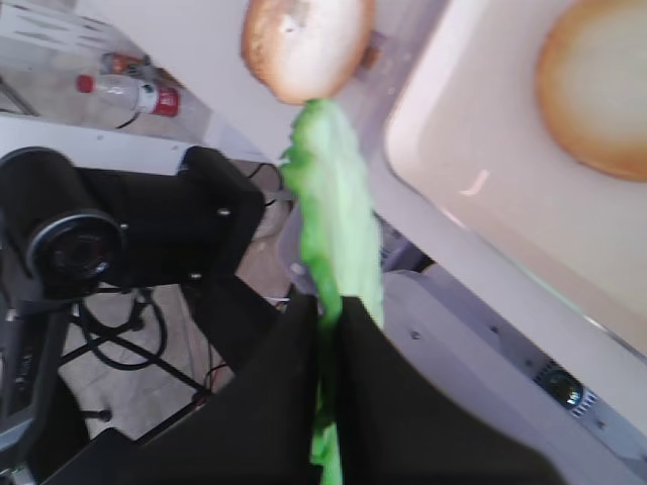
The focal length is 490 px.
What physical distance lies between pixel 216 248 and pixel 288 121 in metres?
0.13

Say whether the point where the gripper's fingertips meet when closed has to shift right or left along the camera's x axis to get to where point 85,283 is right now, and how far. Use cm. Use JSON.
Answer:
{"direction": "left", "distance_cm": 16.8}

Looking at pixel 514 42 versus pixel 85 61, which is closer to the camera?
pixel 514 42

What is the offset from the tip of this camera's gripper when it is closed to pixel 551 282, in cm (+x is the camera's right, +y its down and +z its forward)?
(11.8, 0.4, 13.8)

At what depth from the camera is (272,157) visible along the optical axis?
400mm

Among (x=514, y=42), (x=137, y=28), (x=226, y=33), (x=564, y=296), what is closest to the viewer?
(x=564, y=296)

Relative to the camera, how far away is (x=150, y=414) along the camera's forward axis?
2.02 m

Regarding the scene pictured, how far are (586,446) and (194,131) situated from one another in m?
0.93

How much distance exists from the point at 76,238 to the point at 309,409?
283mm

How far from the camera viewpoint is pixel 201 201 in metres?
0.42

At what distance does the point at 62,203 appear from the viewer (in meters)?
0.32

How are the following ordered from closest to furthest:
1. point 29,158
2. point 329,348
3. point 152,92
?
1. point 329,348
2. point 29,158
3. point 152,92

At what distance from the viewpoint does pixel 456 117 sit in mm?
301

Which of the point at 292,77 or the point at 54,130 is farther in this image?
the point at 54,130

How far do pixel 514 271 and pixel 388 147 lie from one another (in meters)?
0.10

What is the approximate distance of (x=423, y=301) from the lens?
0.60 m

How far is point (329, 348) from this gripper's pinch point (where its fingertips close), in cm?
1.3

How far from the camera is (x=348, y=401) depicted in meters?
0.09

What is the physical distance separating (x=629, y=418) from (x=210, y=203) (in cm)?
32.8

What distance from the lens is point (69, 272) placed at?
0.33 meters

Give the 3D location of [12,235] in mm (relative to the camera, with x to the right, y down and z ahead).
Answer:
(-204, 6, 324)

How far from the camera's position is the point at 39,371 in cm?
40.2

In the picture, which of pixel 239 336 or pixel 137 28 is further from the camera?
pixel 137 28

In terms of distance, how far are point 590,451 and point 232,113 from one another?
1.525ft

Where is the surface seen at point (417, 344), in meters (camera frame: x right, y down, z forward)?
(0.107, 0.138, 0.583)

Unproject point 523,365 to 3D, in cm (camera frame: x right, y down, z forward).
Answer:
(27.1, 19.1, 68.5)

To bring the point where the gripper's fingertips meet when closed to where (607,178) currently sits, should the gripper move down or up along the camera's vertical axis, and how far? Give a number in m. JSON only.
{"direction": "up", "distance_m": 0.050}
